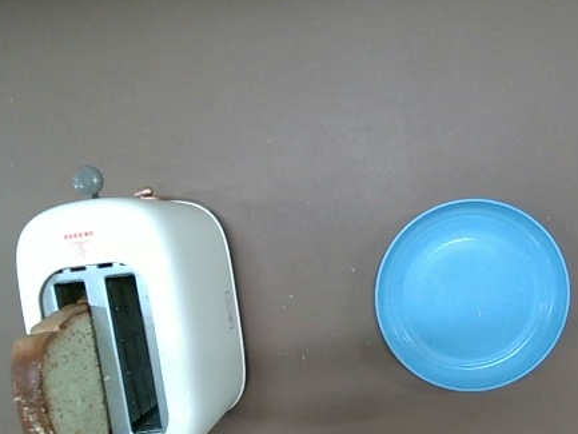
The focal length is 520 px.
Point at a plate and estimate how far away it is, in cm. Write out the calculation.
Position in the image: (473, 281)
Endpoints: (375, 295), (569, 295)
Size in the image = 569 - 375 = 194 px
Actual size: about 19.9 cm
Distance from the camera = focal length * actual size / size in the image = 520 * 19.9 / 194 = 53.3 cm
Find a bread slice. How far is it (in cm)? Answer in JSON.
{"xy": [56, 381], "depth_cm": 35.5}
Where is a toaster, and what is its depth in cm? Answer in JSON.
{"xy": [146, 257], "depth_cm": 39.8}
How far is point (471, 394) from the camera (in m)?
0.56
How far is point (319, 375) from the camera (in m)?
0.57
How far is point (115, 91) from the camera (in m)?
0.54
